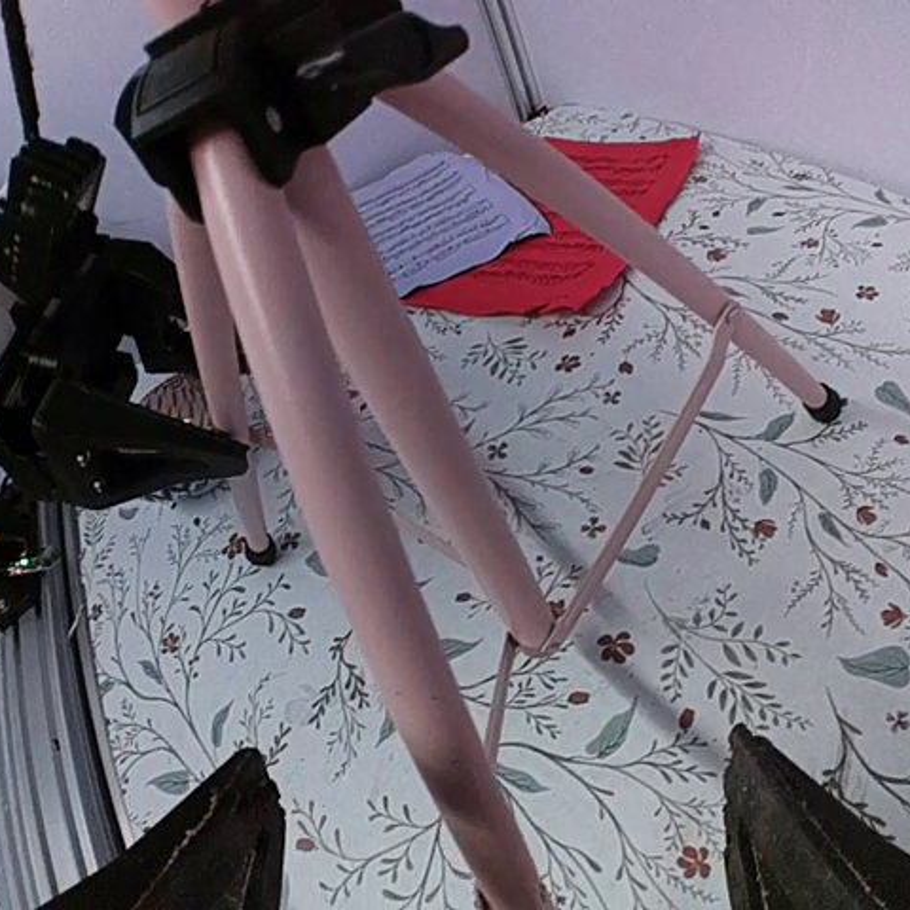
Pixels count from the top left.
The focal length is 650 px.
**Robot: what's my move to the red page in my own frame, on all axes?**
Right 52 mm, up 6 mm and forward 432 mm

